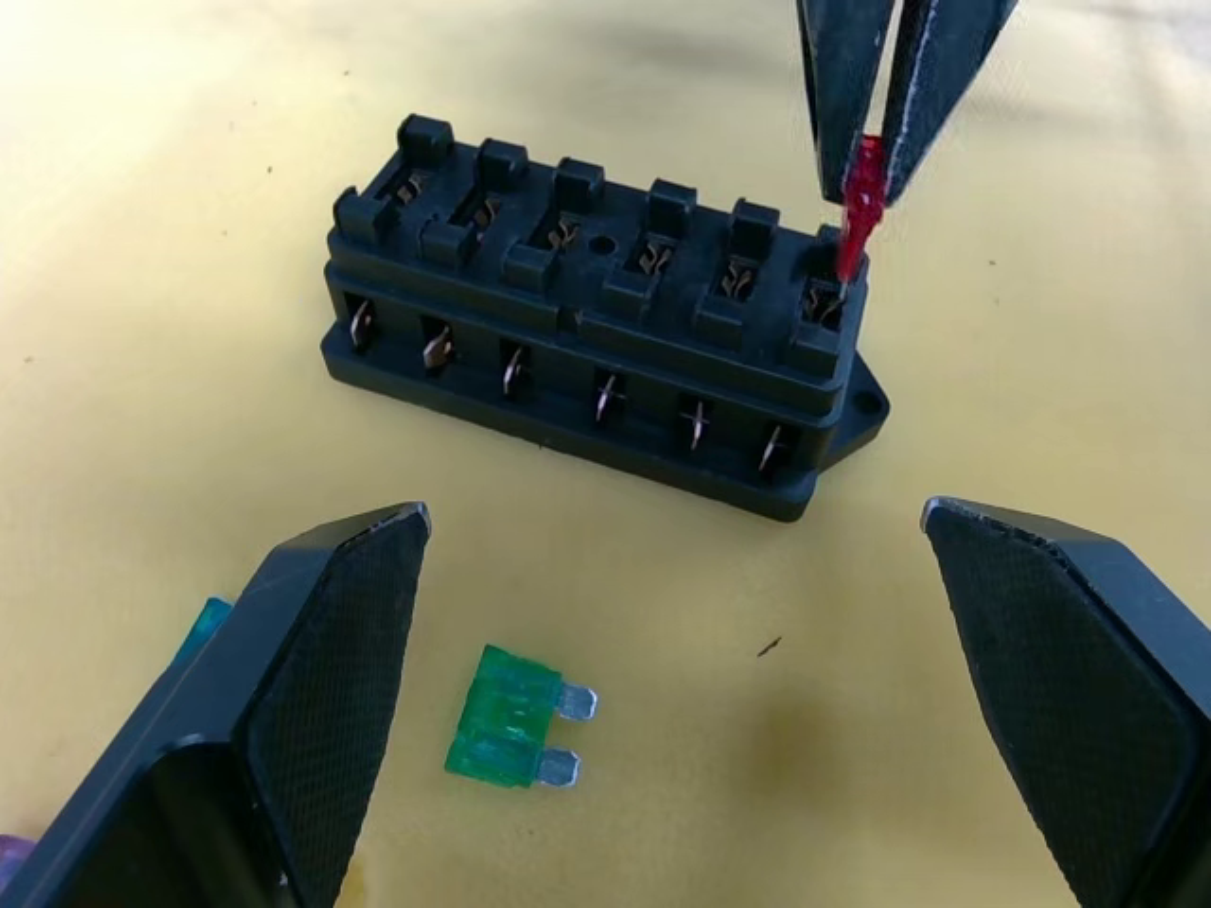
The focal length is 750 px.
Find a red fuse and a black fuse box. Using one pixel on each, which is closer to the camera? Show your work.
Red fuse: at (859, 199), depth ≈ 10.2 cm
Black fuse box: at (596, 339), depth ≈ 12.7 cm
Depths: 10.2 < 12.7
Closer to the camera: red fuse
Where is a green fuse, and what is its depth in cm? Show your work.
Position in the image: (506, 715)
Opposite edges: (505, 786), (545, 666)
Span in the image = √((545 − 505)² + (786 − 666)²) = 126 px
Physical span ≈ 1.7 cm
Depth = focal length × physical span / span in the image = 750 × 1.7 / 126 = 10.1 cm
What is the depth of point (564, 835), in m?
0.104
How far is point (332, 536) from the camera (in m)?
0.084
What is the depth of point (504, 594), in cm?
12.4
